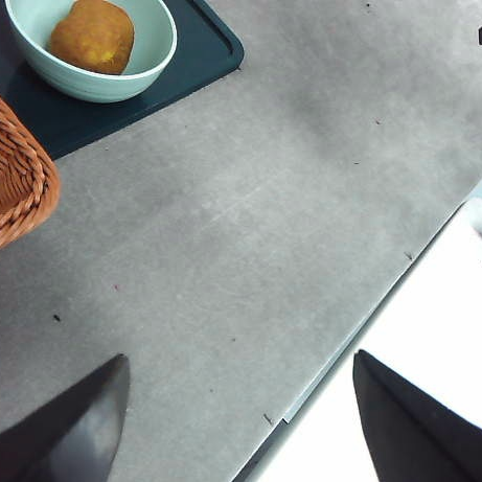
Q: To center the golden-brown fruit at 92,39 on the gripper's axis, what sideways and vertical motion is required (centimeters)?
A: left 11.1 cm and up 9.4 cm
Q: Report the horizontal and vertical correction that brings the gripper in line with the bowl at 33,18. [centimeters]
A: left 16.1 cm and up 11.1 cm
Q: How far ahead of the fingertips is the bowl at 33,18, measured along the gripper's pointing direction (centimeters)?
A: approx. 30.0 cm
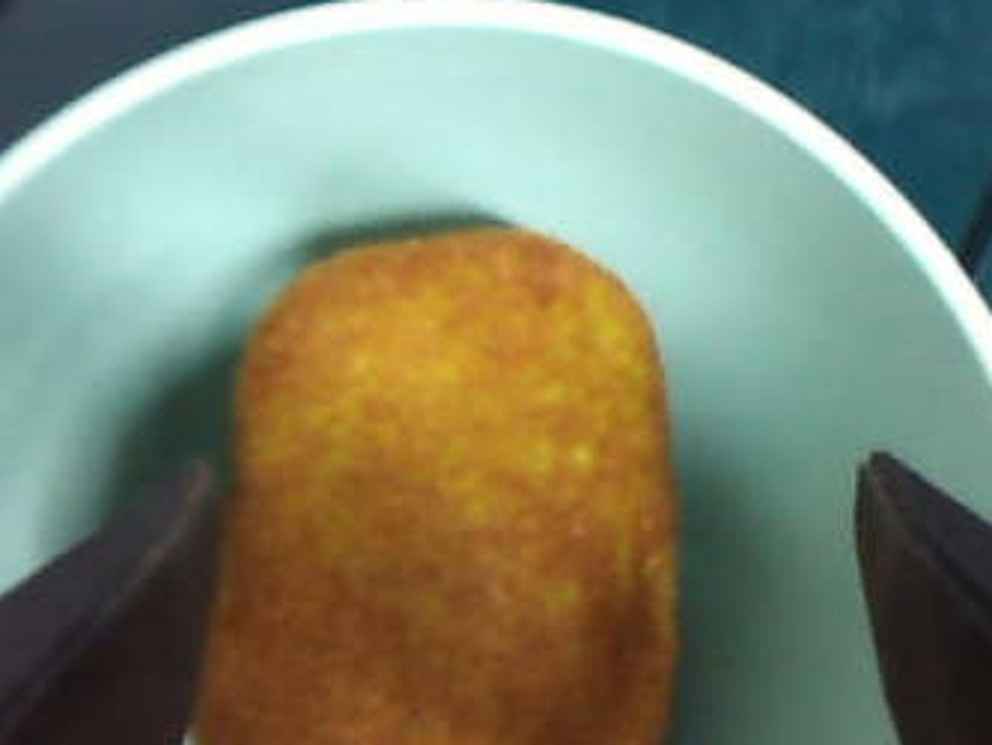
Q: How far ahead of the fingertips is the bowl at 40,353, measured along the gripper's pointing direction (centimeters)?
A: approx. 3.2 cm
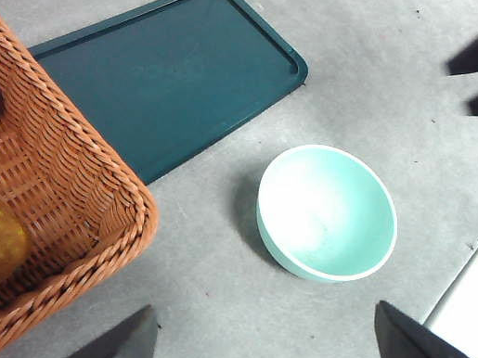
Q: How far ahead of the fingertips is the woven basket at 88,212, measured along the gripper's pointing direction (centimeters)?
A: approx. 19.1 cm
